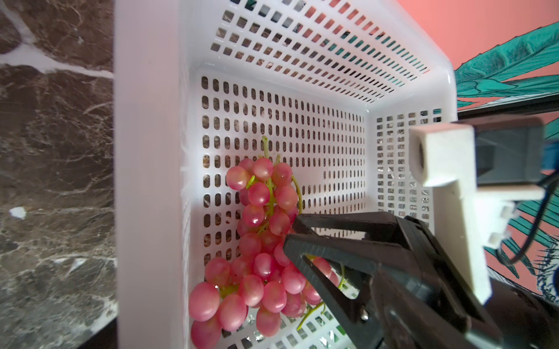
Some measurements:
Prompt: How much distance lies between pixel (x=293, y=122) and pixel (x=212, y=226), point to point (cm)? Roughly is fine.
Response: 14cm.

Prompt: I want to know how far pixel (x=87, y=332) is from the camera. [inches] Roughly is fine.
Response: 5in.

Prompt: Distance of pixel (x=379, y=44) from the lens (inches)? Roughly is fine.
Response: 7in.

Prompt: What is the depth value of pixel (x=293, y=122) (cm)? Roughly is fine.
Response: 23cm.

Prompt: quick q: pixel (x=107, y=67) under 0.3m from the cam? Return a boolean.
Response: True

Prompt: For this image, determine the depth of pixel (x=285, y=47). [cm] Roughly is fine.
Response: 17cm.

